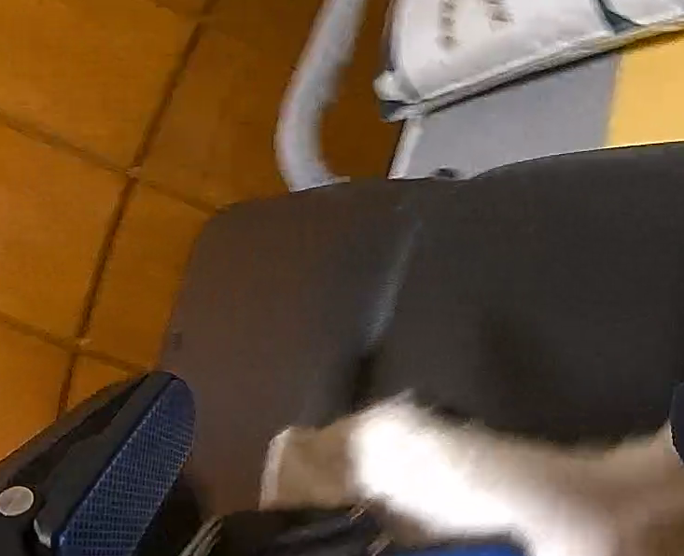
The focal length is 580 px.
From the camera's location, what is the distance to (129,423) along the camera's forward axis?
9.4 centimetres

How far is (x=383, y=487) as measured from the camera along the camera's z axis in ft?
0.670

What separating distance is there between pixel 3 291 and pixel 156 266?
1.134ft

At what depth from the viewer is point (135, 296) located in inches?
45.63

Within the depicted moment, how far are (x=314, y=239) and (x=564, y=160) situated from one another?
0.251 meters

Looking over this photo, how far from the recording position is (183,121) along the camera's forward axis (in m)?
1.175

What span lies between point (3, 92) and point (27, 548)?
4.042ft

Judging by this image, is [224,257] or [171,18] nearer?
[224,257]

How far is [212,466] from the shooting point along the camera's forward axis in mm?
530

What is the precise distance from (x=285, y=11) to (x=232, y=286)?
2.827 feet

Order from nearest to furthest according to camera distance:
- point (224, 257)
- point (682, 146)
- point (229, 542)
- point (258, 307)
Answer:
point (682, 146) < point (229, 542) < point (258, 307) < point (224, 257)

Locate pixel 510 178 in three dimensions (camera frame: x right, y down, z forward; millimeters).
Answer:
(74, -43, 242)

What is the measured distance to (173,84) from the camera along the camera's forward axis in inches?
45.67

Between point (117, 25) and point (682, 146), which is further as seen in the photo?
point (117, 25)

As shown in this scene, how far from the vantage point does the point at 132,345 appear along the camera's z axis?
1161 millimetres

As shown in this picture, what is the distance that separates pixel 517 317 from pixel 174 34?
1179 millimetres

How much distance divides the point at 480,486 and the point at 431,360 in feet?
0.287

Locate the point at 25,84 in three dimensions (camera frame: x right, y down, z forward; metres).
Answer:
(-0.685, -0.378, 1.027)

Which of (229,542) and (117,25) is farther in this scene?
(117,25)

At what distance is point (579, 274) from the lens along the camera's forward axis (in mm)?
181

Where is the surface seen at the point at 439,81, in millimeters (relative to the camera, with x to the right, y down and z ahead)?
(105, -218, 602)

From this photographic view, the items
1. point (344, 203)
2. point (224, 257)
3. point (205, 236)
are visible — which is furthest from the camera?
point (205, 236)

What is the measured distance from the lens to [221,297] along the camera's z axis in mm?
703
